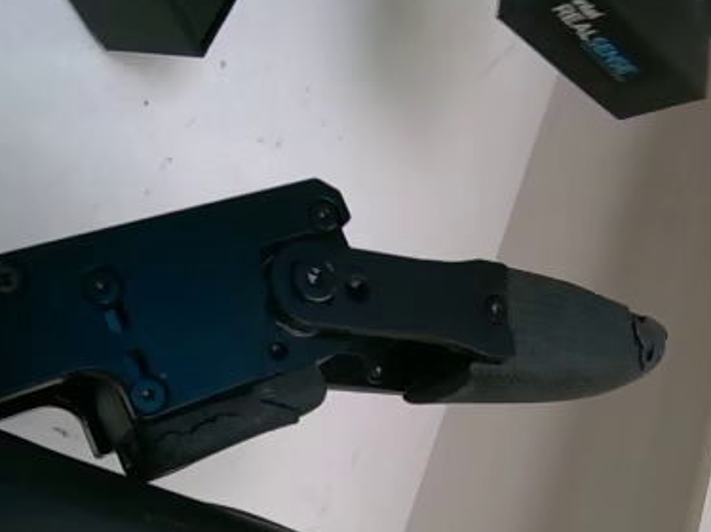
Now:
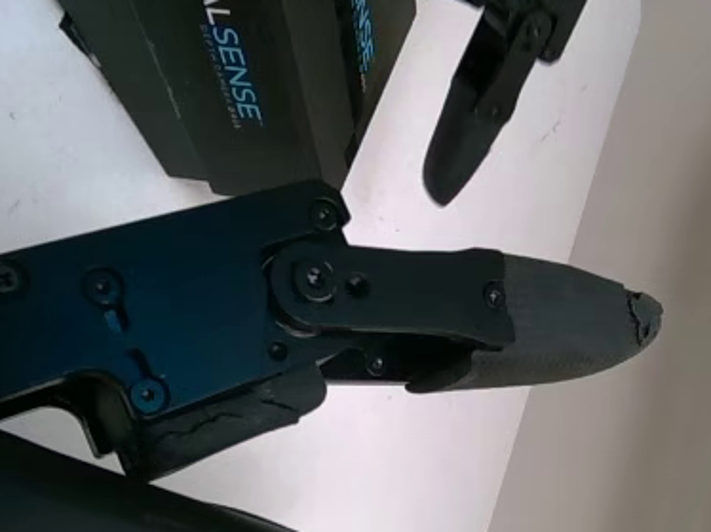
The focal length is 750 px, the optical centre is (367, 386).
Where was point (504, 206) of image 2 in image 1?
[456, 131]
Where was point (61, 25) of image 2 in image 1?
out of view
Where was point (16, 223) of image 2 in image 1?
out of view
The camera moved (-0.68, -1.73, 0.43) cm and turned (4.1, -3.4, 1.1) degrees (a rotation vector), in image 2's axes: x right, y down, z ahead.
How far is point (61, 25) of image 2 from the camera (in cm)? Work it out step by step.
Same point in image 1: out of view, so can't triangulate
Estimated depth ≈ 19.0 cm
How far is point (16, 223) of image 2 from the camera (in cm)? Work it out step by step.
Same point in image 1: out of view, so can't triangulate
Estimated depth ≈ 19.0 cm
